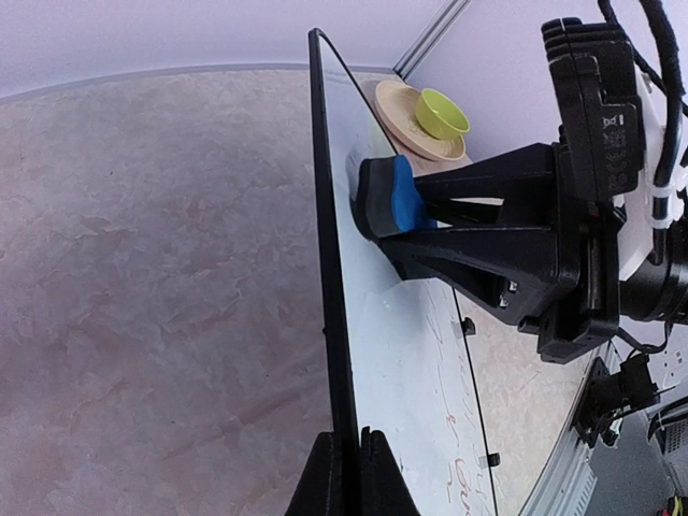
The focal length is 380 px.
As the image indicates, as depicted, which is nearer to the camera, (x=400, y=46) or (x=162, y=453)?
(x=162, y=453)

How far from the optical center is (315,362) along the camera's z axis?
1.102 feet

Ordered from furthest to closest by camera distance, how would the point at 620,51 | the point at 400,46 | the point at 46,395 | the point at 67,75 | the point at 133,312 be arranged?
the point at 400,46 > the point at 67,75 > the point at 133,312 > the point at 46,395 > the point at 620,51

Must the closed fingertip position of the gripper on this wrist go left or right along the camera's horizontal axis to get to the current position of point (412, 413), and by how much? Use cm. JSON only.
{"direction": "right", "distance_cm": 2.8}

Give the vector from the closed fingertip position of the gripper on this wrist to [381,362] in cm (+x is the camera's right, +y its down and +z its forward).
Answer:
(1.2, -1.3, 3.9)

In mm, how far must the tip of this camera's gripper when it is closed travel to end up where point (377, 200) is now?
97

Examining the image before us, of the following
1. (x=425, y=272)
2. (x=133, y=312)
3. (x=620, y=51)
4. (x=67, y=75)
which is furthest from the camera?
(x=67, y=75)

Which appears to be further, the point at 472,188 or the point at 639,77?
the point at 472,188

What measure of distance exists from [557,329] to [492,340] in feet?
1.20

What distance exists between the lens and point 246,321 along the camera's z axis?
322 millimetres

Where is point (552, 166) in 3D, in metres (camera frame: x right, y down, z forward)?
(0.088, -0.039, 0.141)

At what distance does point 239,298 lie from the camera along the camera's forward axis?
329mm

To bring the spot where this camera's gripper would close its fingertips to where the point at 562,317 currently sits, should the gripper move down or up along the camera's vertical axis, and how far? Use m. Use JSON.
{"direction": "up", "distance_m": 0.027}

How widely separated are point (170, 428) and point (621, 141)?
305 mm

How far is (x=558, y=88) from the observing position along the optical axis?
0.08m

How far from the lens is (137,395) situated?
242mm

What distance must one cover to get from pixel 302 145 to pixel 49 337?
0.37 meters

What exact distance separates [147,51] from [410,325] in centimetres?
48.0

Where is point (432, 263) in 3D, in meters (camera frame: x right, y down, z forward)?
(0.041, 0.002, 0.175)

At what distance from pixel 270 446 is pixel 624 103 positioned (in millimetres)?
307

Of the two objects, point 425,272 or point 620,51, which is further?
point 425,272

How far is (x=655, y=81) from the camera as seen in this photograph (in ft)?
0.24

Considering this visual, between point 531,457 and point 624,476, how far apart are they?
0.32 m

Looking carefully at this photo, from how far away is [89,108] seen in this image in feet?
1.11

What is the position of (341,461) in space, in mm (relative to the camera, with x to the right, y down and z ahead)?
(-1, 46, 79)

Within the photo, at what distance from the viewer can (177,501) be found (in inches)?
8.55

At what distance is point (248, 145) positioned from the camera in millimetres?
430
